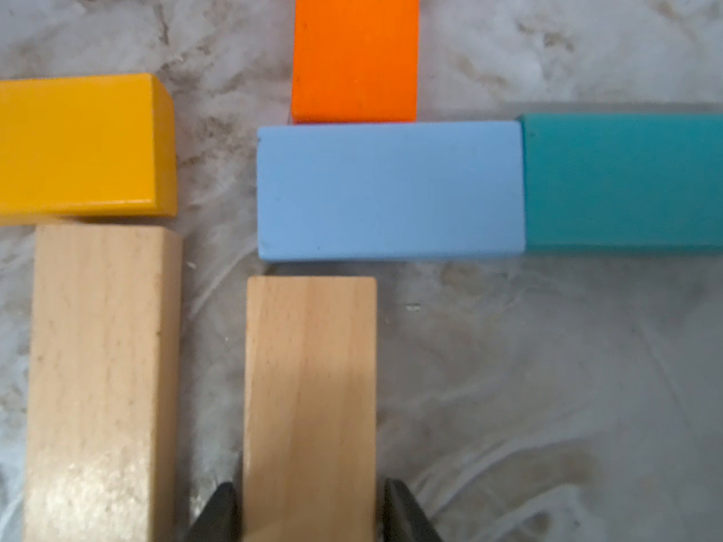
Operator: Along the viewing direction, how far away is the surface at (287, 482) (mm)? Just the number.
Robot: 80
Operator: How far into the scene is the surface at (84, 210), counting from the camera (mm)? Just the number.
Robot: 80
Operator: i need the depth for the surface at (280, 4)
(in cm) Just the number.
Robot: 10.3
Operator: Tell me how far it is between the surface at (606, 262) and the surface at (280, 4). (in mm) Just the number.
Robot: 107
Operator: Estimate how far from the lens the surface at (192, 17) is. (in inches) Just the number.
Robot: 3.9
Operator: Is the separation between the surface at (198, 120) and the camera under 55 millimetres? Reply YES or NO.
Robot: NO
